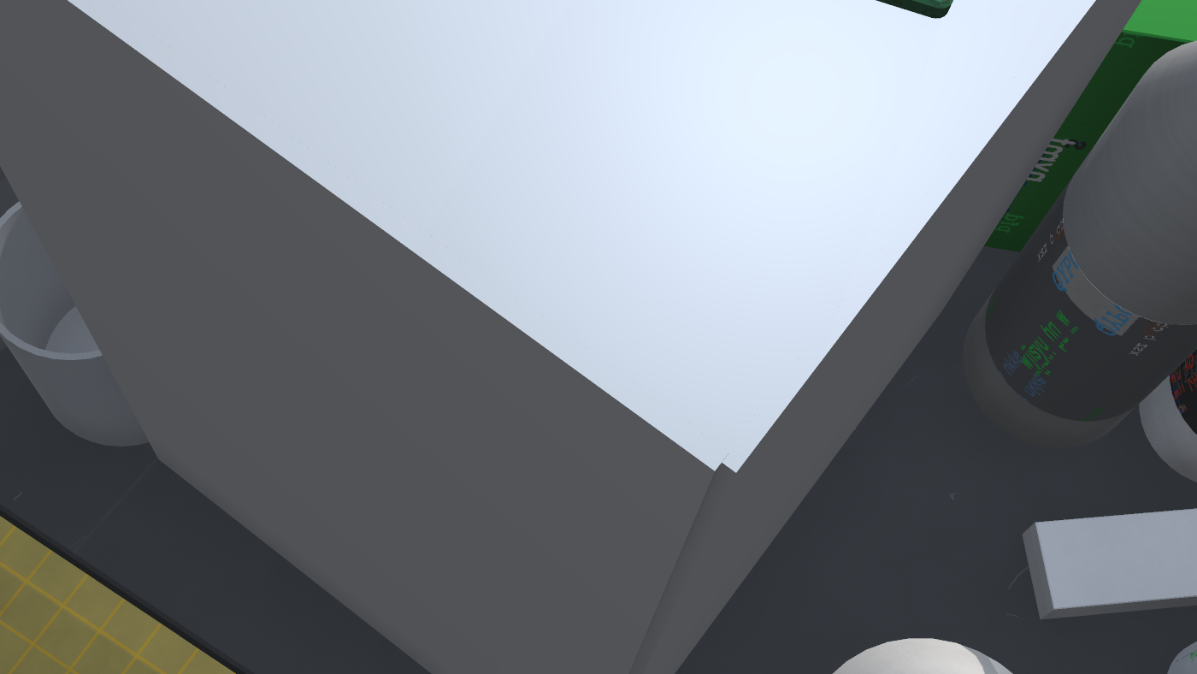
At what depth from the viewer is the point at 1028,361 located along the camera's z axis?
2.501ft

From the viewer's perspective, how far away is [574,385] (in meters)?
0.340

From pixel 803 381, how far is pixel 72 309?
56.1cm

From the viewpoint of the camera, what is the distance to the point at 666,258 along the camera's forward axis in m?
0.345

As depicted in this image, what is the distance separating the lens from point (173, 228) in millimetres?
447

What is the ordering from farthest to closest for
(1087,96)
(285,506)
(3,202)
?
(3,202) → (1087,96) → (285,506)

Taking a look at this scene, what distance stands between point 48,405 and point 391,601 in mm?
211

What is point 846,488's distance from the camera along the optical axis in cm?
80.6

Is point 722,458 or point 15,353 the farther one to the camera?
point 15,353

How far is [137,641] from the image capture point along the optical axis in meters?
1.608

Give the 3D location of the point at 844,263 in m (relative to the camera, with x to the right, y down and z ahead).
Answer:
(0.052, -0.015, 0.347)

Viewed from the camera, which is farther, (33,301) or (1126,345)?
(33,301)

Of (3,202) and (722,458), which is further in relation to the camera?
(3,202)

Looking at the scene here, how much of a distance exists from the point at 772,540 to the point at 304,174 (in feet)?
1.599

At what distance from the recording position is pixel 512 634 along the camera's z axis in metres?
0.573

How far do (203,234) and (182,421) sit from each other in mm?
250

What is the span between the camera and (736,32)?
36.8 cm

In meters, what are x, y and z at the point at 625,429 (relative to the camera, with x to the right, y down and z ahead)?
(0.006, 0.019, 0.341)

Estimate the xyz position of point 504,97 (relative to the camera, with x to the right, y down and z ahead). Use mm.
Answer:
(-20, -52, 357)

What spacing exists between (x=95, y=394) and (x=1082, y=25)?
19.02 inches

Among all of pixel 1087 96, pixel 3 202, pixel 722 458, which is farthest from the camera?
pixel 3 202

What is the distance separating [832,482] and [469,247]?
0.493 metres

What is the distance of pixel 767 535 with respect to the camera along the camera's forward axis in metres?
0.685
